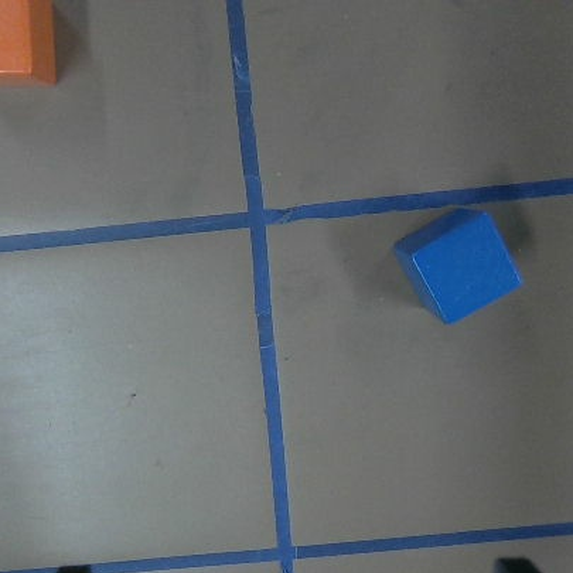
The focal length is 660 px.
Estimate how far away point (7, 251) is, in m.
0.424
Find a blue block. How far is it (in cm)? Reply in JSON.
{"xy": [459, 268], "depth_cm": 37.3}
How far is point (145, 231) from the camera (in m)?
0.420
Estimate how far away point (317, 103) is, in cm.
40.2
